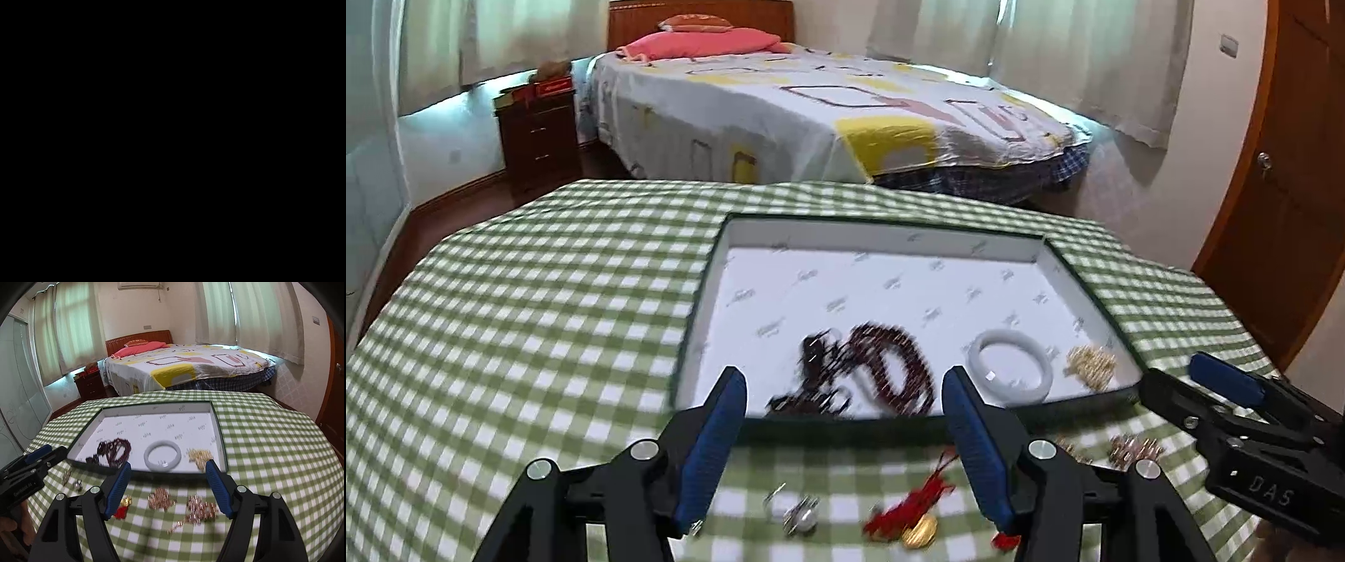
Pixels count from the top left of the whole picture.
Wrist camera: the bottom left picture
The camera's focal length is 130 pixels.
- What's the as-the-crow-flies distance from the checked cloth at (268, 446) to the spot at pixel (97, 354)? [inches] Digits only.
= 100.5
- Say which is nearer to the lens: the checked cloth at (268, 446) or the spot at pixel (244, 397).
= checked cloth at (268, 446)
- hey which is further back, the spot at pixel (78, 358) or the tray at (219, 432)
= spot at pixel (78, 358)
- Tell me the distance from the viewpoint to the spot at pixel (220, 456). [inches] Digits only.
= 8.3
- How far is the spot at pixel (231, 380) from me, looking through this camera? [inches] Digits only.
= 28.9
